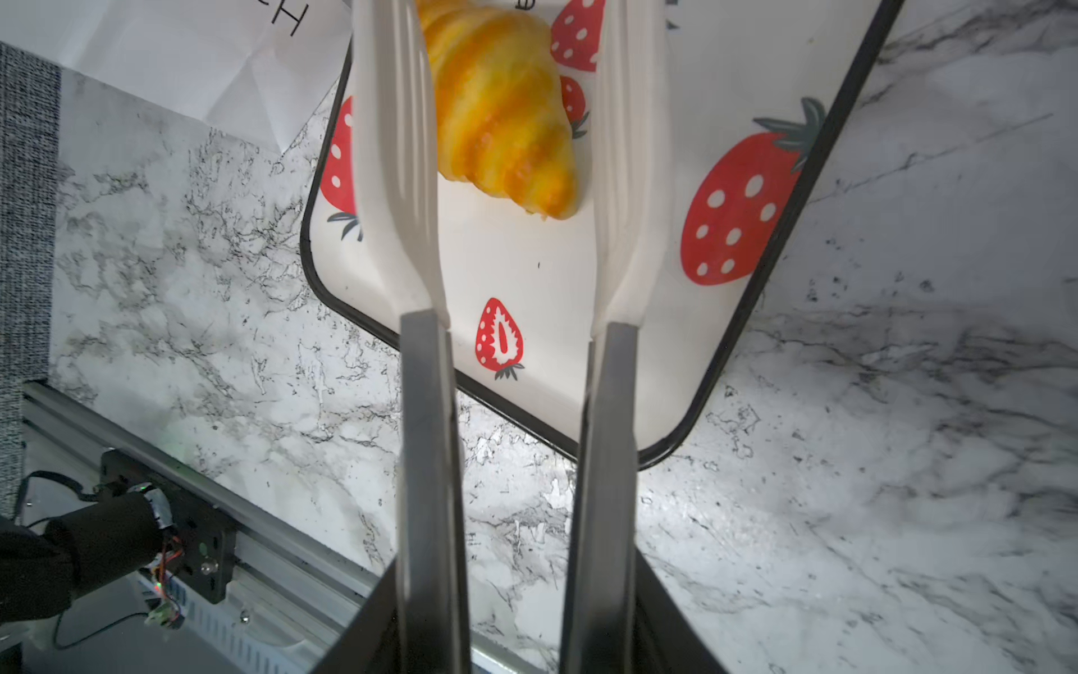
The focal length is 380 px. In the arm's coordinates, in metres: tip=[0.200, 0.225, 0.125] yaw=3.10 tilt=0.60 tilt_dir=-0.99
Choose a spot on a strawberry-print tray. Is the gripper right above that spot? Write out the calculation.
Strawberry-print tray: pixel (769, 62)
Going straight down, the gripper lands at: (616, 434)
Error right in the picture ≈ 0.068 m
Error up in the picture ≈ 0.162 m
Picture right, in the arm's axes = (cos(yaw), sin(yaw)) = (cos(3.10), sin(3.10)) = (-0.999, 0.042)
Picture up, in the arm's axes = (-sin(yaw), cos(yaw)) = (-0.042, -0.999)
Move = error right × picture right + error up × picture up = 0.068 × (-0.999, 0.042) + 0.162 × (-0.042, -0.999) = (-0.075, -0.159) m
Target = tip + move = (0.200, 0.225) + (-0.075, -0.159) = (0.125, 0.066) m
Length of the move = √((-0.075)² + (-0.159)²) = 0.176 m
Lined up (within 0.02 m)? 0.176 ≥ 0.02, so no
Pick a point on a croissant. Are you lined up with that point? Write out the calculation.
Croissant: pixel (503, 122)
Going straight down, the gripper lands at: (616, 434)
Error right in the picture ≈ -0.045 m
Error up in the picture ≈ 0.140 m
Picture right, in the arm's axes = (cos(yaw), sin(yaw)) = (cos(3.10), sin(3.10)) = (-0.999, 0.042)
Picture up, in the arm's axes = (-sin(yaw), cos(yaw)) = (-0.042, -0.999)
Move = error right × picture right + error up × picture up = -0.045 × (-0.999, 0.042) + 0.140 × (-0.042, -0.999) = (0.039, -0.142) m
Target = tip + move = (0.200, 0.225) + (0.039, -0.142) = (0.239, 0.083) m
Length of the move = √(0.039² + (-0.142)²) = 0.147 m
Lined up (within 0.02 m)? 0.147 ≥ 0.02, so no
